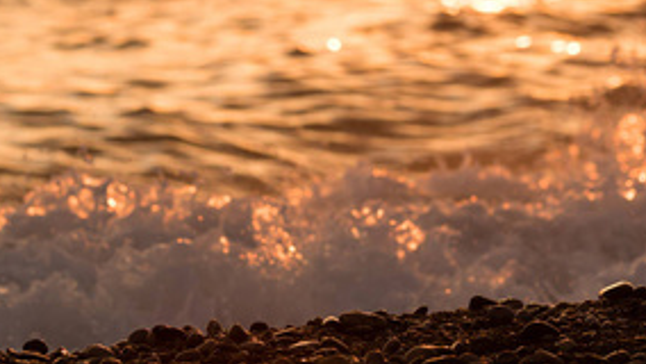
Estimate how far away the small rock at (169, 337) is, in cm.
632.4
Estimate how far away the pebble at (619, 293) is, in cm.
674.6
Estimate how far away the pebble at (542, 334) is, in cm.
600.8
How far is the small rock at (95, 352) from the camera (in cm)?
609.4
